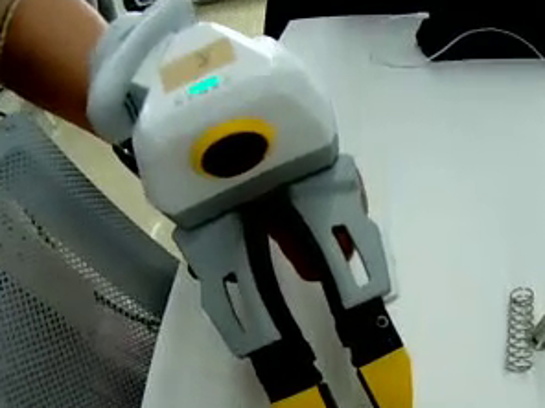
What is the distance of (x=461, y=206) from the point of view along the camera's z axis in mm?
265

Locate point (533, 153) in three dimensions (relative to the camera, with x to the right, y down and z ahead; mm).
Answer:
(231, -51, 292)

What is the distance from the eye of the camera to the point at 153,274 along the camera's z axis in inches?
10.93

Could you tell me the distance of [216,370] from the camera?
8.54 inches

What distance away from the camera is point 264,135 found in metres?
0.12

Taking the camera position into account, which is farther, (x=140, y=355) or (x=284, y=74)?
(x=140, y=355)

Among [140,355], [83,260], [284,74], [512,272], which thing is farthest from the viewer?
[140,355]

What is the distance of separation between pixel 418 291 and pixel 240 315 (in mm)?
121

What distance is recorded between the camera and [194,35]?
128mm

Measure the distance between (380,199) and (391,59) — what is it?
10.68 inches

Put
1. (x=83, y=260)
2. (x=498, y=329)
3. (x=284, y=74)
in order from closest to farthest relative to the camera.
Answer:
1. (x=284, y=74)
2. (x=498, y=329)
3. (x=83, y=260)

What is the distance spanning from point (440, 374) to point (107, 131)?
0.652ft

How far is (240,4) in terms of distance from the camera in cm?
365.4

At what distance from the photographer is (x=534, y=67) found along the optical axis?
41.6 centimetres

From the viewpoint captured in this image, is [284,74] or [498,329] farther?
[498,329]

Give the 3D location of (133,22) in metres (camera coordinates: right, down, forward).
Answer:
(-0.056, -0.068, 0.131)

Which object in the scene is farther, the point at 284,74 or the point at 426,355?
the point at 426,355

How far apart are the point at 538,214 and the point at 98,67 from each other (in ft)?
0.96

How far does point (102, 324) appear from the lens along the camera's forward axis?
0.25 metres

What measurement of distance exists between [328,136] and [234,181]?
0.126ft

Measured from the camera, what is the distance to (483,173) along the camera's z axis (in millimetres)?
286

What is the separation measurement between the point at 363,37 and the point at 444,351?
491mm

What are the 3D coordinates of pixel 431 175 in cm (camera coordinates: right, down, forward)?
(12.8, -2.5, 29.6)
